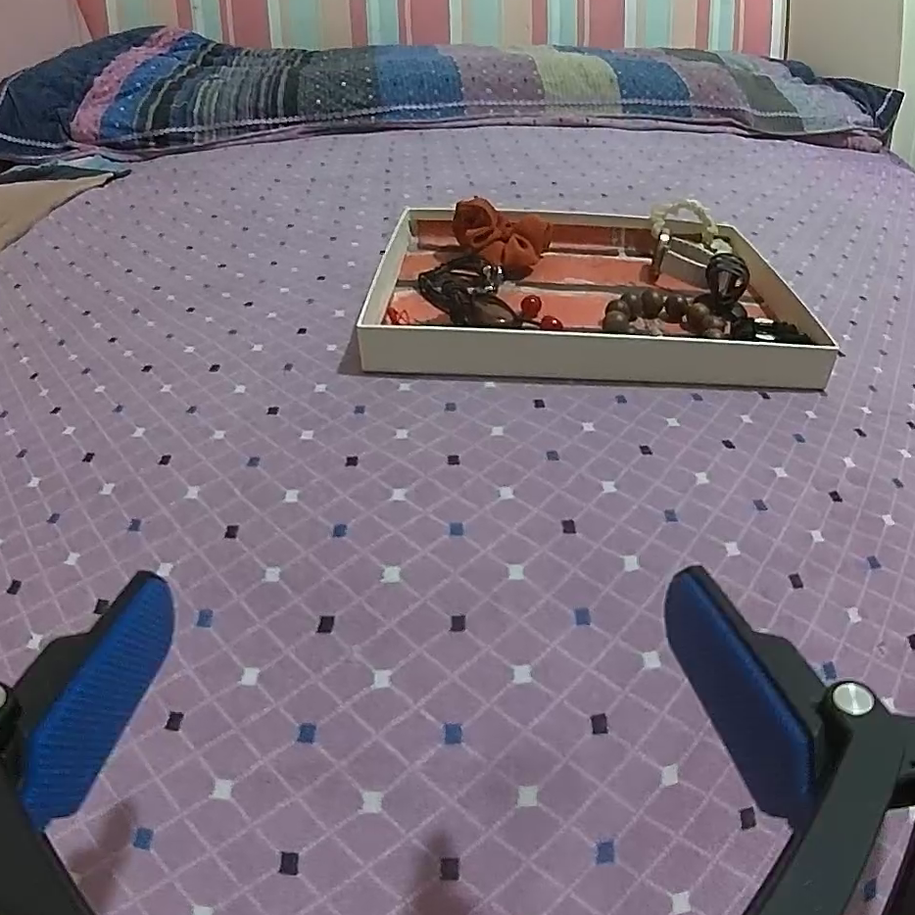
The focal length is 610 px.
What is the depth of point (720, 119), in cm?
108.5
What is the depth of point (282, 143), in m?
1.050
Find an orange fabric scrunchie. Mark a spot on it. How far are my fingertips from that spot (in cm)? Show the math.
Where the fingertips would meet: pixel (413, 552), depth ≈ 13.1 cm
Orange fabric scrunchie: pixel (514, 245), depth ≈ 49.5 cm
Forward = object depth − fingertip depth = 49.5 − 13.1 = 36.4 cm
Right of the fingertips ≈ 8.5 cm
Down from the fingertips ≈ -16.1 cm
Distance = √(forward² + right² + down²) = √(36.4² + 8.5² + (-16.1)²) = 40.7 cm
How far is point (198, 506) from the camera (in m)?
0.291
